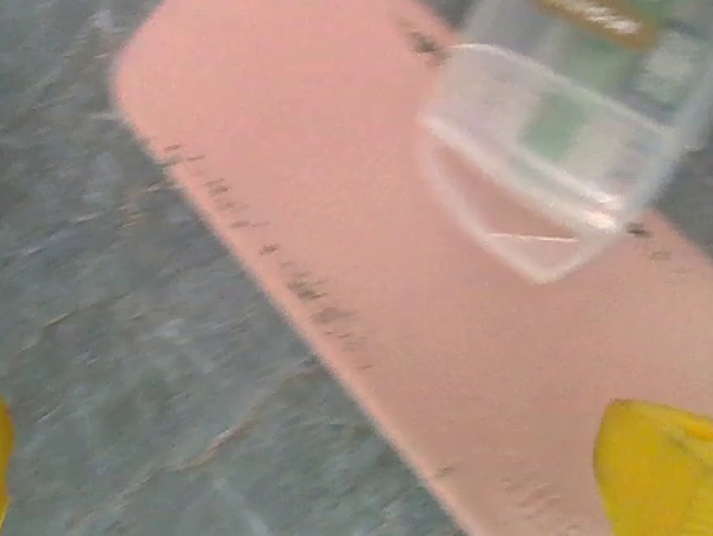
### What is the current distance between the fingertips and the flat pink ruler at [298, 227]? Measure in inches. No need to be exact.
2

